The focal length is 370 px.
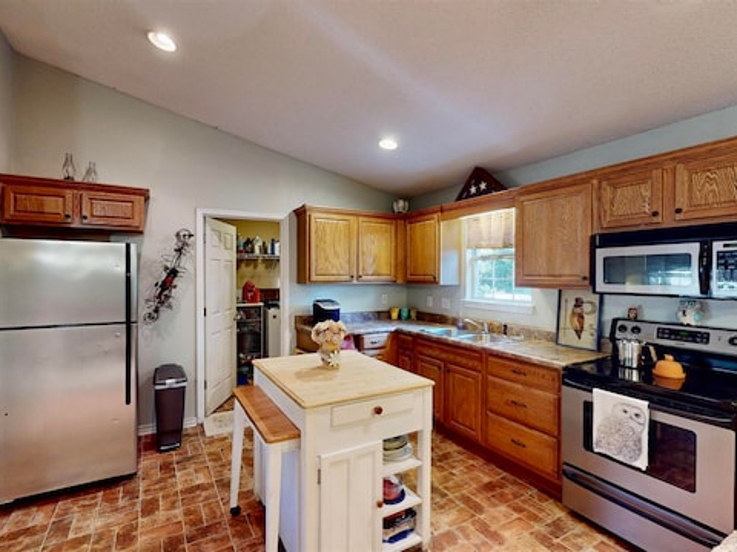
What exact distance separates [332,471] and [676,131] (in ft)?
9.66

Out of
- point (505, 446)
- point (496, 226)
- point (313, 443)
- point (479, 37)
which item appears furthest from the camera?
point (496, 226)

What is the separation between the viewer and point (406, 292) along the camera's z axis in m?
4.83

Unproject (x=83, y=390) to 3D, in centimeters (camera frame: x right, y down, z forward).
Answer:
(-200, 80, 244)

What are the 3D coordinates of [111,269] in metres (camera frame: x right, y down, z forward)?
(-1.86, -0.05, 2.53)

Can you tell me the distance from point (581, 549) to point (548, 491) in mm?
516

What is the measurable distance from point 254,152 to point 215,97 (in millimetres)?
855

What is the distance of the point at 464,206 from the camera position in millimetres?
3650

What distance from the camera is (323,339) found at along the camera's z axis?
2.14m

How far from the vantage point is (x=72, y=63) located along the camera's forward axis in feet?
9.44

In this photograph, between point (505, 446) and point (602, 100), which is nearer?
point (602, 100)

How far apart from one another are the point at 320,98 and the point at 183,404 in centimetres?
276

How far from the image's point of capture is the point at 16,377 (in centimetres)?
225

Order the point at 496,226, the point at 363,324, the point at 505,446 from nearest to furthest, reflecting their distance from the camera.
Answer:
1. the point at 505,446
2. the point at 496,226
3. the point at 363,324

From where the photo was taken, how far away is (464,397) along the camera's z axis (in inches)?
126

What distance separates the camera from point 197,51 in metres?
2.42

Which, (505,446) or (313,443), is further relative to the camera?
(505,446)

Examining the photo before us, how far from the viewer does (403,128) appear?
121 inches

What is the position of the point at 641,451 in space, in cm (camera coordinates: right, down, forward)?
(141, 92, 206)

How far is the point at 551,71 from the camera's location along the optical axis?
2.19 m

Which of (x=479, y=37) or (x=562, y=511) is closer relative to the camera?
(x=479, y=37)

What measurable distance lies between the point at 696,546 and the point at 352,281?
306 cm

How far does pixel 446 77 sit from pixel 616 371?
2.06m
